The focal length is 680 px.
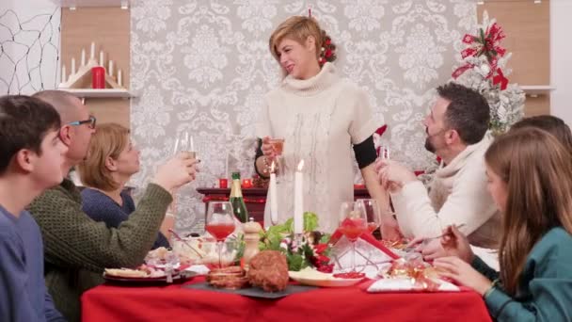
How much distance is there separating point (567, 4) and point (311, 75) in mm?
2810

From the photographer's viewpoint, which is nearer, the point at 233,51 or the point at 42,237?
the point at 42,237

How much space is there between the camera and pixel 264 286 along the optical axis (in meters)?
1.66

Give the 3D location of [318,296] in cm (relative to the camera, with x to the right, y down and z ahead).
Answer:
(8, 33, 165)

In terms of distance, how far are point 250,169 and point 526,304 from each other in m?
3.62

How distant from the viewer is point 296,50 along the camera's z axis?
3197 mm

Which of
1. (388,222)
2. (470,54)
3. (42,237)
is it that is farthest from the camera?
(470,54)

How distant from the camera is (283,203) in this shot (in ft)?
10.7

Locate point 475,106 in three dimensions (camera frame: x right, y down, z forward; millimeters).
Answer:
(722, -206, 2600)

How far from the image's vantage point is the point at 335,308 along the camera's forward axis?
1634 mm

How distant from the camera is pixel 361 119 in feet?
10.7

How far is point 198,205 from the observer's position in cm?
518

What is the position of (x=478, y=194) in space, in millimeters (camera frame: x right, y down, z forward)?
(656, 114, 2328)

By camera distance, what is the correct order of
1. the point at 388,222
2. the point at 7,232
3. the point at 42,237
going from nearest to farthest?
the point at 7,232 → the point at 42,237 → the point at 388,222

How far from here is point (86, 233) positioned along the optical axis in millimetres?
1782

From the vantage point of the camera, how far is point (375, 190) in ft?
10.4

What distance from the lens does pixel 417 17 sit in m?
5.18

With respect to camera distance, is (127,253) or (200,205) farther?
(200,205)

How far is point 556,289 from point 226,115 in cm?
393

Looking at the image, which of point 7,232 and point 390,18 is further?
point 390,18

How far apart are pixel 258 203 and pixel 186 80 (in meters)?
1.22

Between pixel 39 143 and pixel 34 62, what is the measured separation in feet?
13.3

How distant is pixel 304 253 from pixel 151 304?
0.50 meters
